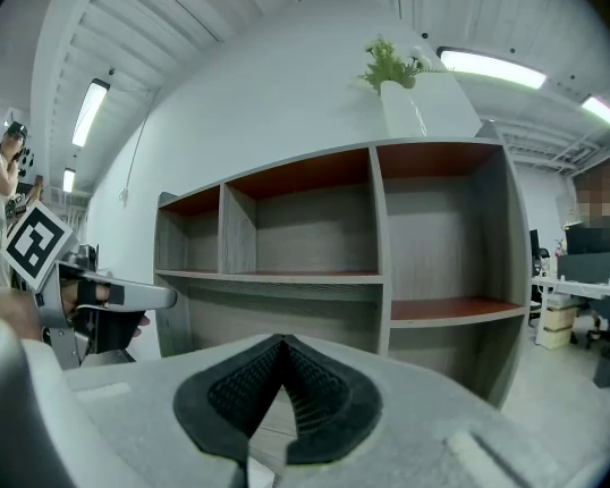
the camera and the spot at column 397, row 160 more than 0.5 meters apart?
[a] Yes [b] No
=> [b]
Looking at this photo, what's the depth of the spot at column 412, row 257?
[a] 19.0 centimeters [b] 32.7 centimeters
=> [b]
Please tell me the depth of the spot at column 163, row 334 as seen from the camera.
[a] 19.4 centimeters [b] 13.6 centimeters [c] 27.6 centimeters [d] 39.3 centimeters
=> [d]
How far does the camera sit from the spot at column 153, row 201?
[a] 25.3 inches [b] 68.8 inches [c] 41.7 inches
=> [a]
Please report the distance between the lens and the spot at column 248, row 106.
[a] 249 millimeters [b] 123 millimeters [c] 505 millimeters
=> [c]
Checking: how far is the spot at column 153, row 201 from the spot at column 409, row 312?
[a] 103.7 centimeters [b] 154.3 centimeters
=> [a]
